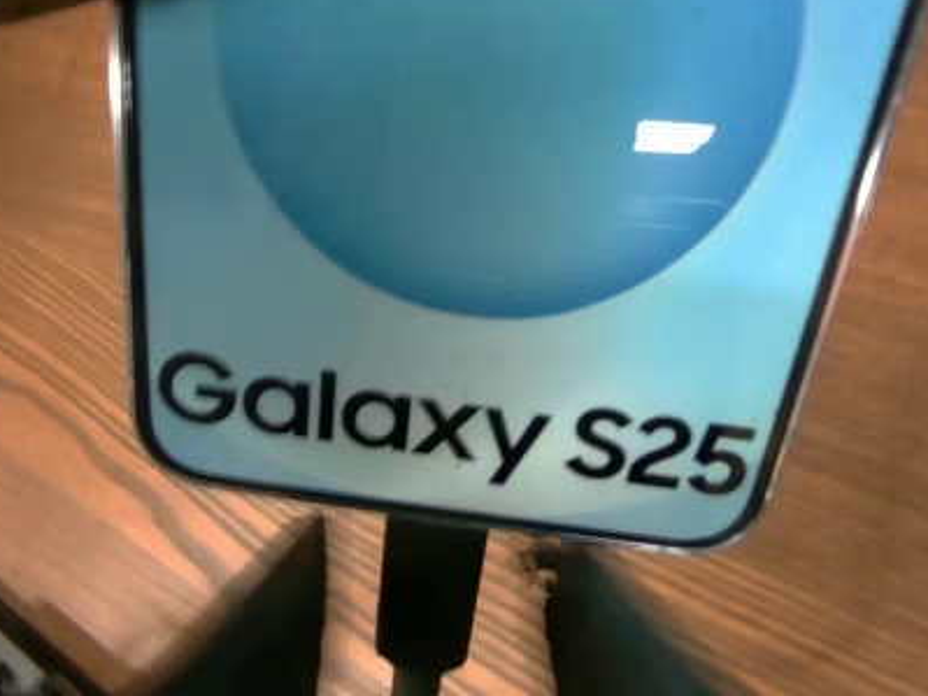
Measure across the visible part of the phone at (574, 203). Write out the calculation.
Physical size ≈ 6.7 cm
Opposite edges: (126, 203), (866, 203)
Size in the image = 866 - 126 = 740 px
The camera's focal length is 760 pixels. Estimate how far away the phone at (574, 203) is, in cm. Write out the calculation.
Distance = focal length * physical size / size in the image = 760 * 6.7 / 740 = 6.9 cm
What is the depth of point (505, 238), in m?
0.069
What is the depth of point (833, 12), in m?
0.060
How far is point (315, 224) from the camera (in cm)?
7.1
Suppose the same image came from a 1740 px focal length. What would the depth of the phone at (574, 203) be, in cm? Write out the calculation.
Distance = focal length * physical size / size in the image = 1740 * 6.7 / 740 = 15.8 cm
